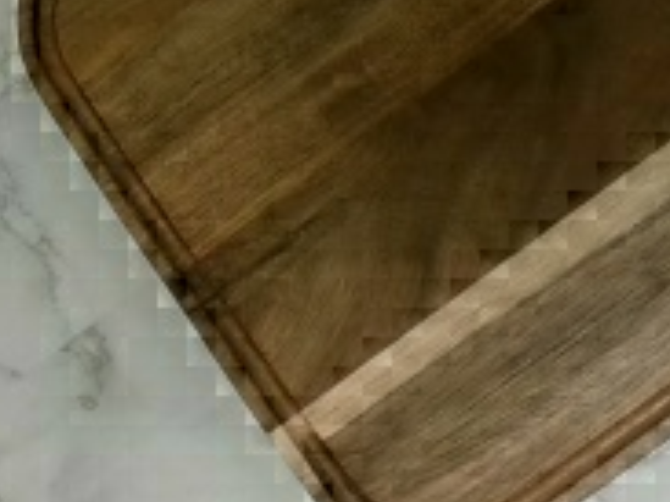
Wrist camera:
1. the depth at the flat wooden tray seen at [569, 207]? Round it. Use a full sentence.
In this image, the depth of the flat wooden tray seen at [569, 207] is roughly 43 centimetres.
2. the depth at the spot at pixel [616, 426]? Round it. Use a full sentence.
In this image, the depth of the spot at pixel [616, 426] is roughly 43 centimetres.
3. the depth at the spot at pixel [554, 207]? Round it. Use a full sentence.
In this image, the depth of the spot at pixel [554, 207] is roughly 43 centimetres.
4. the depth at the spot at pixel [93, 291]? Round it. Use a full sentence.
In this image, the depth of the spot at pixel [93, 291] is roughly 49 centimetres.
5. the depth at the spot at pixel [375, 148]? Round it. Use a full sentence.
In this image, the depth of the spot at pixel [375, 148] is roughly 45 centimetres.
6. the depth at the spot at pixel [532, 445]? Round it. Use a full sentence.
In this image, the depth of the spot at pixel [532, 445] is roughly 43 centimetres.
